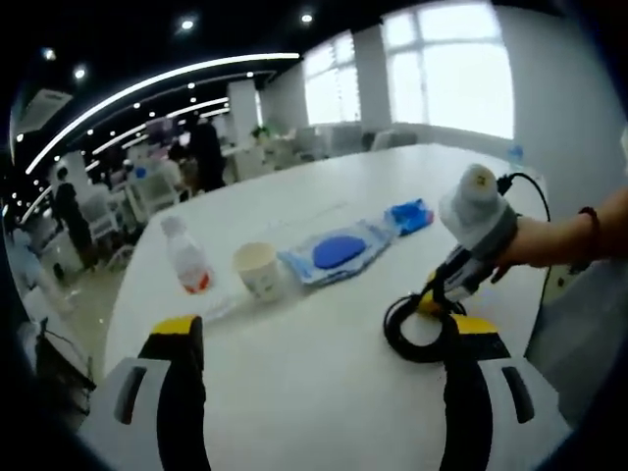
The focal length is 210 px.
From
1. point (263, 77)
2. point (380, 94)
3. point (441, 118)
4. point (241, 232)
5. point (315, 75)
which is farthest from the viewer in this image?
point (263, 77)

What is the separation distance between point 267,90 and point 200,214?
667.1 cm

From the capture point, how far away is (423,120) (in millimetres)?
2168

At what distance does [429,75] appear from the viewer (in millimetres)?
1763

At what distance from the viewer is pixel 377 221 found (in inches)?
19.41

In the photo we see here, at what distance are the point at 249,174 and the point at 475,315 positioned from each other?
315.4 cm

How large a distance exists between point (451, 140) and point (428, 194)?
2.01 m

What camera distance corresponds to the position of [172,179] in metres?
1.86

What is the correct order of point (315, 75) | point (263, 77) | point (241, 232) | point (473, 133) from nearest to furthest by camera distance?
1. point (241, 232)
2. point (473, 133)
3. point (315, 75)
4. point (263, 77)

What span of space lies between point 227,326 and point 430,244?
402mm

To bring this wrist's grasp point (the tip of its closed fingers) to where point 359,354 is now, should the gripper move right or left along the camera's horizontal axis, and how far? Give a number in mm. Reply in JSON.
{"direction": "right", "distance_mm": 47}

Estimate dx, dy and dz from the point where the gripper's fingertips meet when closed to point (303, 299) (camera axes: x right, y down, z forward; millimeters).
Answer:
(-26, 56, 183)

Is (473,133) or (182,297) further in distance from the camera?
(473,133)

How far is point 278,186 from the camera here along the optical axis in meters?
0.83

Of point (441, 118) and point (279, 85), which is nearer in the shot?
point (441, 118)

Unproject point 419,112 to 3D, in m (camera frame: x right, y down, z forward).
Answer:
(1.248, -1.518, 2.161)

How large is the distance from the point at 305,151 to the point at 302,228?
266.2 centimetres

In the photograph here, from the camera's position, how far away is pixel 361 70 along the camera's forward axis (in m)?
2.51

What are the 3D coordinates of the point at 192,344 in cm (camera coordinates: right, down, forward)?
(-5.5, 4.8, 6.6)

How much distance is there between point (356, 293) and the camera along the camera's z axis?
0.31m

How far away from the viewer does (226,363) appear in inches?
8.27

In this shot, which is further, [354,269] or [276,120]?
[276,120]

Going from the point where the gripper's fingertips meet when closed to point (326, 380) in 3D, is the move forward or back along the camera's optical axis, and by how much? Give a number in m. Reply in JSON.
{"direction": "forward", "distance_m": 0.067}

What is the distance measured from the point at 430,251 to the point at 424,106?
8.408 ft

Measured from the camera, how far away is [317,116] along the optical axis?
3968mm

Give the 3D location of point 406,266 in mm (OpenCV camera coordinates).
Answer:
(149, 64, 345)

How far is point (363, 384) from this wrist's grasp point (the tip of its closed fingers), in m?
0.14
